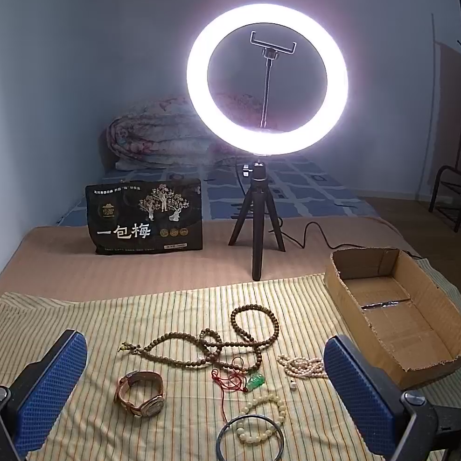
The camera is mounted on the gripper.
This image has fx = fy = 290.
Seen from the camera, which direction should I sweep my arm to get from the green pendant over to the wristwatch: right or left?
Left

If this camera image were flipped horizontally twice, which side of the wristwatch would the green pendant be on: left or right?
Right

